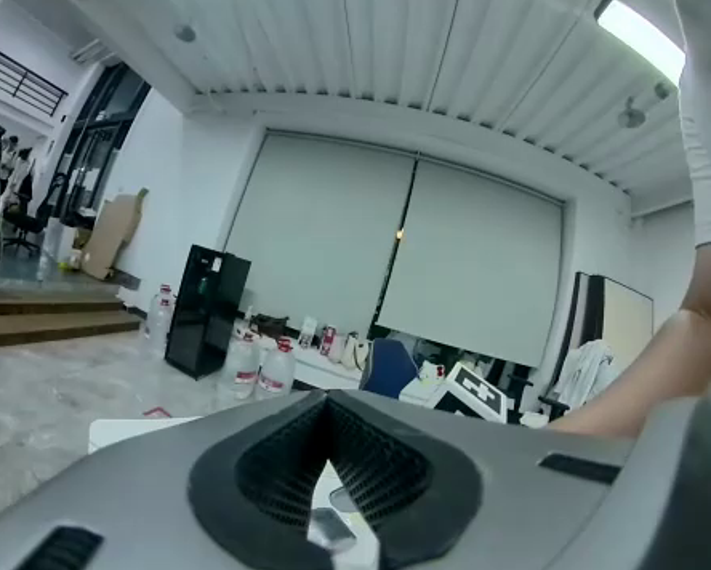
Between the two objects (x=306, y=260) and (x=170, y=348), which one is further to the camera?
(x=306, y=260)

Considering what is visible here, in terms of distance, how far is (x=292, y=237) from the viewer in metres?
2.59

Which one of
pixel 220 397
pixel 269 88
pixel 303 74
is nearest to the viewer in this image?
pixel 220 397

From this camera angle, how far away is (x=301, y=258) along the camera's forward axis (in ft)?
8.46

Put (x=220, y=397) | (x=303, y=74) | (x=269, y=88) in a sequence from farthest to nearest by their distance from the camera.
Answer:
1. (x=269, y=88)
2. (x=303, y=74)
3. (x=220, y=397)

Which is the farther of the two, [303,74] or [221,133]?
[221,133]

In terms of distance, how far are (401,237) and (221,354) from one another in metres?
2.18

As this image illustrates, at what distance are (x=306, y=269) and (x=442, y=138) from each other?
2.01m

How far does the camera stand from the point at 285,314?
257.1 cm

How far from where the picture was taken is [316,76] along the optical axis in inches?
78.83

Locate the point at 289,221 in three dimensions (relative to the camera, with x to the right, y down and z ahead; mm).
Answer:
(-740, -714, 2595)

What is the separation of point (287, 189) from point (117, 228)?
249.2 centimetres

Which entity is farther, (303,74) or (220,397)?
(303,74)

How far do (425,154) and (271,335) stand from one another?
8.634 feet

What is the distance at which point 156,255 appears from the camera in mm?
2453

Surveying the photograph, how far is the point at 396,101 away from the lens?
7.215 ft

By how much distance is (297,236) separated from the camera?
2586mm

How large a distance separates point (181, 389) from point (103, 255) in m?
2.42

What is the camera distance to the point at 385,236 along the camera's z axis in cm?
255.3

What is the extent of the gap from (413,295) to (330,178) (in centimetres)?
158.6

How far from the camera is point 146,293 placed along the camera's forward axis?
8.004 feet

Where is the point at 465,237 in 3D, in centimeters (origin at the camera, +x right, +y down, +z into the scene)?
(118.5, -49.7, 250.8)

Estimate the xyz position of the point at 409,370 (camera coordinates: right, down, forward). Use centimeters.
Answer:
(39.4, 62.0, 171.6)
